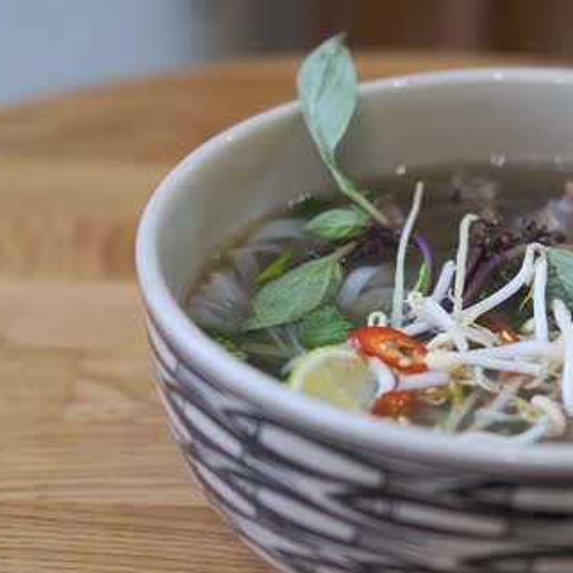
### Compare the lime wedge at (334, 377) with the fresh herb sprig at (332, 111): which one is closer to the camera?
I'd say the lime wedge.

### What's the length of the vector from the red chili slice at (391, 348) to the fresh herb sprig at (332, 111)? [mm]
It comes to 98 mm.

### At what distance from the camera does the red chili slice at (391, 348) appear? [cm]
43.4 cm or so.

